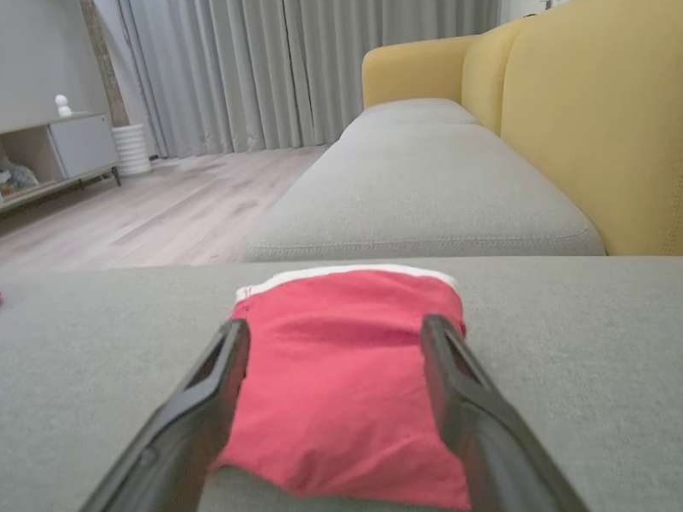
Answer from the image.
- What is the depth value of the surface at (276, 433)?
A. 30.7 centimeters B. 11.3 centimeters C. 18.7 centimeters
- C
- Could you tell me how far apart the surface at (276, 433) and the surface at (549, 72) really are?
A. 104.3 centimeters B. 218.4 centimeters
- A
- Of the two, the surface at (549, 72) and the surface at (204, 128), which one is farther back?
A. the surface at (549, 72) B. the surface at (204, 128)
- B
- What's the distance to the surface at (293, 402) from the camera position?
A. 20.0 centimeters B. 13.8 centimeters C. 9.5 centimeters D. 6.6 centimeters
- A
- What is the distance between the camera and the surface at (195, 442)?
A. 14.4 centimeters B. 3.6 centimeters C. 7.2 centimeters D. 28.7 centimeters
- C
